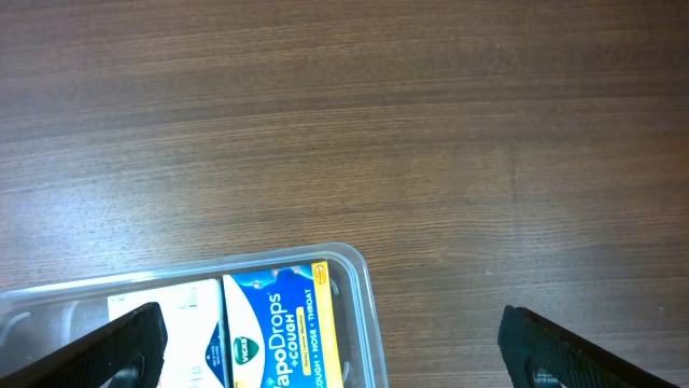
Q1. how far do I still have to push forward to be even with the container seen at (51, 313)
Report lengths in centimetres. No need to be exact.
A1. 15

Q2. Should the hand be moved left or right to match up with the container?
A2. left

